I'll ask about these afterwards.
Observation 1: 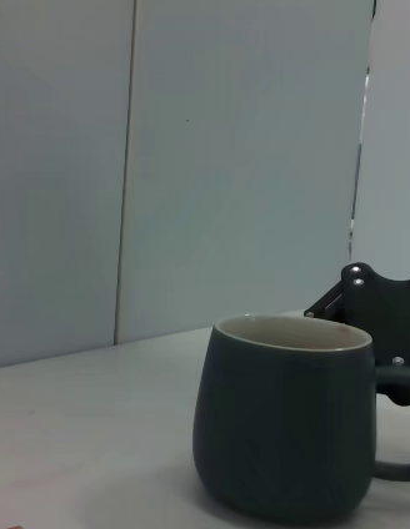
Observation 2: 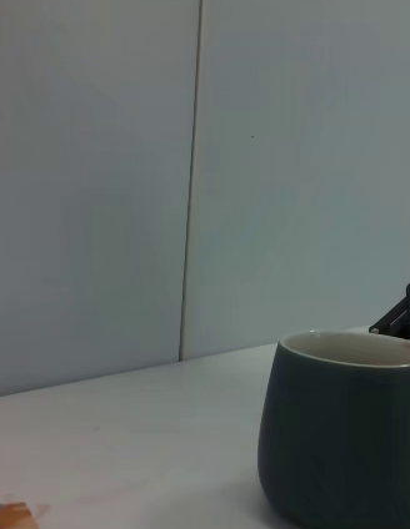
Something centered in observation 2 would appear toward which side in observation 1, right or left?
left

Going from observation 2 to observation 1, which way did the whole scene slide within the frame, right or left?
left

